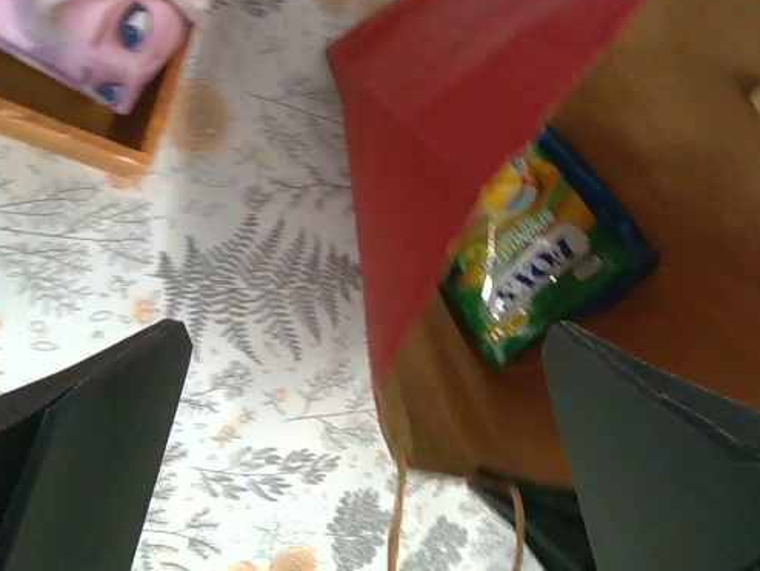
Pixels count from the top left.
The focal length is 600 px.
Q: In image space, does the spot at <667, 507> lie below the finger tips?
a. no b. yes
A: b. yes
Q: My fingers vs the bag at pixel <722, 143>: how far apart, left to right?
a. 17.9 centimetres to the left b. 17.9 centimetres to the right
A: b. 17.9 centimetres to the right
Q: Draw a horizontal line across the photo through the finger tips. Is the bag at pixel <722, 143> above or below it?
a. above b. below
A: a. above
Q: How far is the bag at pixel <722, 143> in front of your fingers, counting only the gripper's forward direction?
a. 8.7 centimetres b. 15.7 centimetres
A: b. 15.7 centimetres
